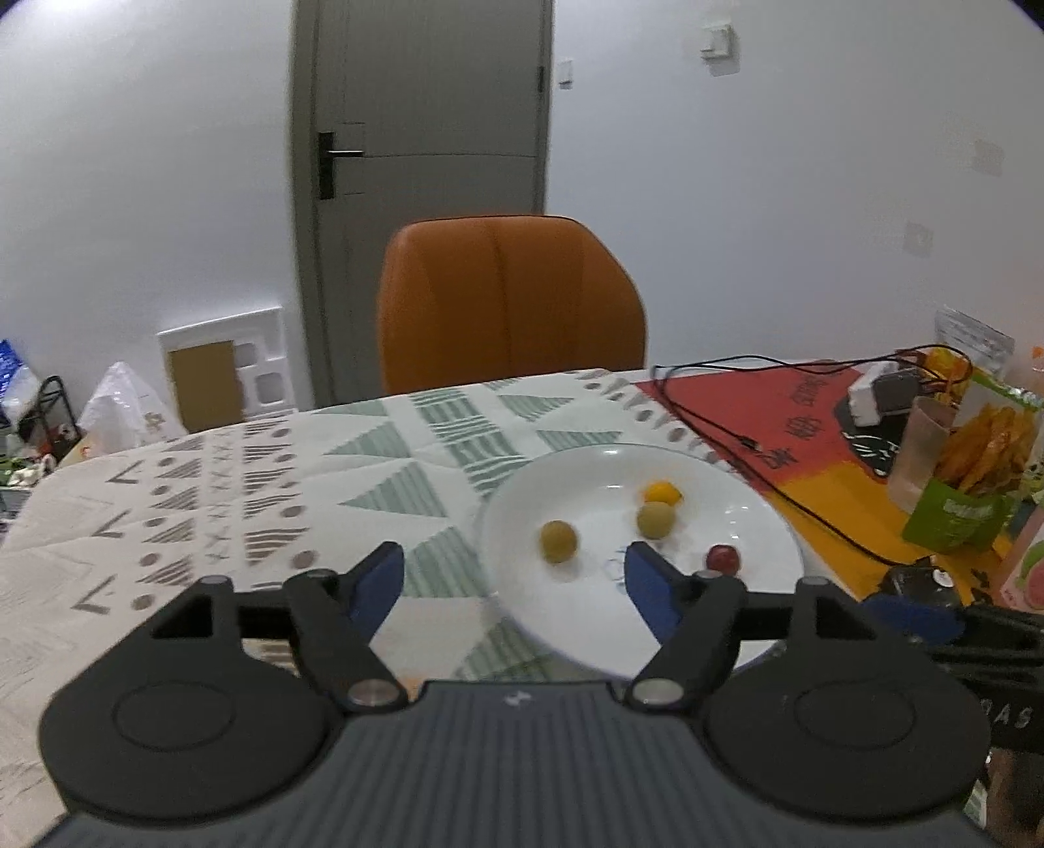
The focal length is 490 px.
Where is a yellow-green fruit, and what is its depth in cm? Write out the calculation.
Pixel: (560, 543)
Edge pixels: (558, 520), (558, 563)
Apparent size = 563 − 520 = 43 px
Actual size ≈ 2.7 cm
Depth = focal length × actual size / apparent size = 490 × 2.7 / 43 = 30.8 cm
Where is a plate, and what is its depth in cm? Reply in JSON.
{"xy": [574, 608], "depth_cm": 27.3}
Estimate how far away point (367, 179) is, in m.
1.351
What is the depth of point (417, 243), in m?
0.675
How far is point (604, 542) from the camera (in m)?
0.320
